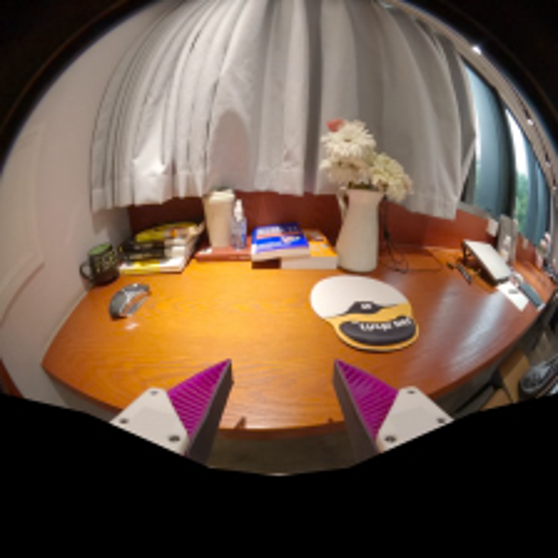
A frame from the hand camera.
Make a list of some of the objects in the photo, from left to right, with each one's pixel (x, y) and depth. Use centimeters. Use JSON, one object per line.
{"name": "dark mug", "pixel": [103, 260], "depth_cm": 43.5}
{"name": "computer mouse", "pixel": [128, 300], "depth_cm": 37.7}
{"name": "yellow book", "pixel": [153, 265], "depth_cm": 52.0}
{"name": "yellow book", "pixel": [160, 232], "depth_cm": 55.1}
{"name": "red book", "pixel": [208, 252], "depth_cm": 58.9}
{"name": "beige cup", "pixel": [217, 205], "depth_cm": 54.5}
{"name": "clear spray bottle", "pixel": [237, 220], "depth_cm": 55.8}
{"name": "blue book", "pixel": [272, 240], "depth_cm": 59.5}
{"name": "yellow book", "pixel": [322, 255], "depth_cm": 55.8}
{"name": "white flower", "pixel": [342, 173], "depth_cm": 43.4}
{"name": "white flower", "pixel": [352, 140], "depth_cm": 38.1}
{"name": "white vase", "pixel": [357, 242], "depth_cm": 53.0}
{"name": "mouse pad", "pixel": [369, 315], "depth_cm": 40.1}
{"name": "white flower", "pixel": [384, 170], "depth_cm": 40.2}

